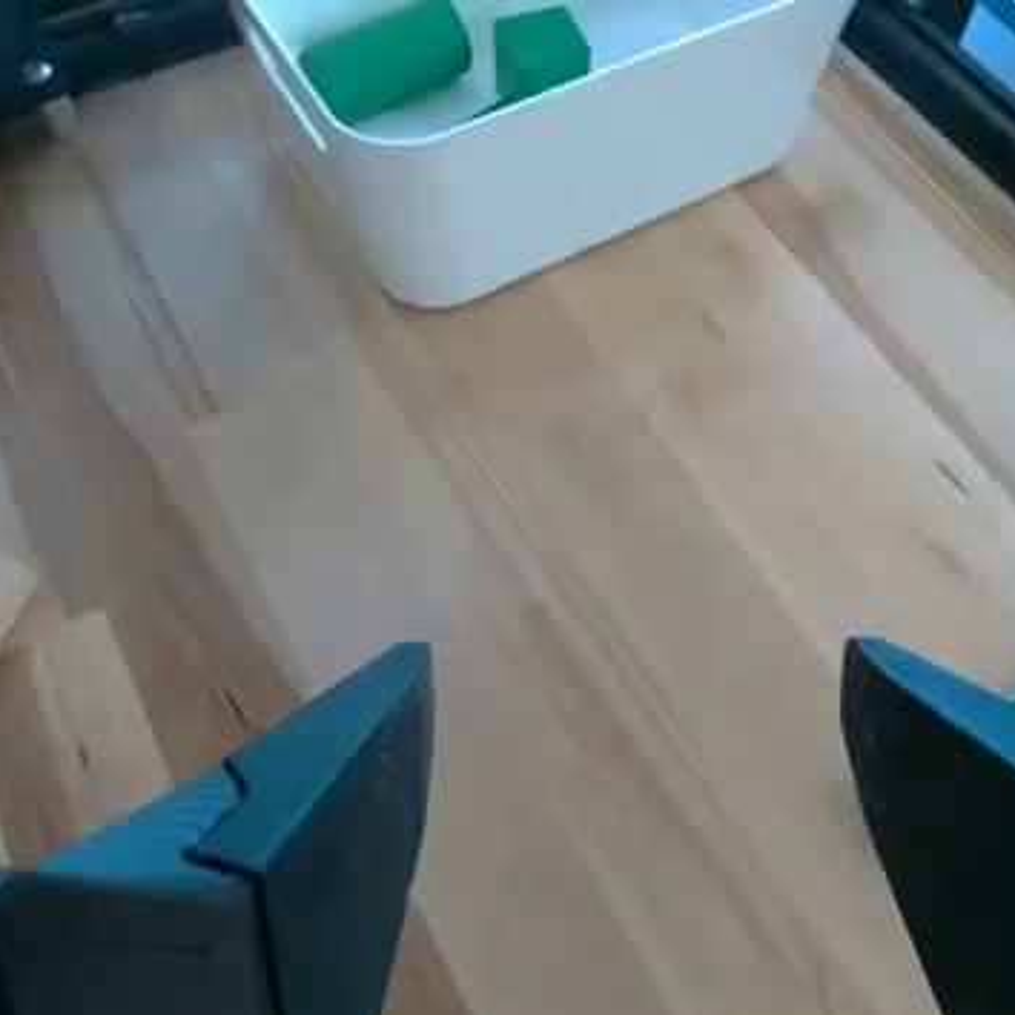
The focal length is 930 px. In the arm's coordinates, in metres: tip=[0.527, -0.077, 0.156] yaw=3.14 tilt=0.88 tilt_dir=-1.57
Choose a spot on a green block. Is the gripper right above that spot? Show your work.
Green block: pixel (537, 44)
Spot straight below the gripper: (600, 883)
Offset right in the picture ≈ -0.021 m
Offset up in the picture ≈ 0.290 m
Picture right, in the arm's axes = (cos(yaw), sin(yaw)) = (cos(3.14), sin(3.14)) = (-1.000, 0.002)
Picture up, in the arm's axes = (-sin(yaw), cos(yaw)) = (-0.002, -1.000)
Move = offset right × picture right + offset up × picture up = -0.021 × (-1.000, 0.002) + 0.290 × (-0.002, -1.000) = (0.020, -0.290) m
Goal = tip + move = (0.527, -0.077) + (0.020, -0.290) = (0.547, -0.367) m
Length of the move = √(0.020² + (-0.290)²) = 0.291 m
Lined up (within 0.02 m)? 0.291 ≥ 0.02, so no
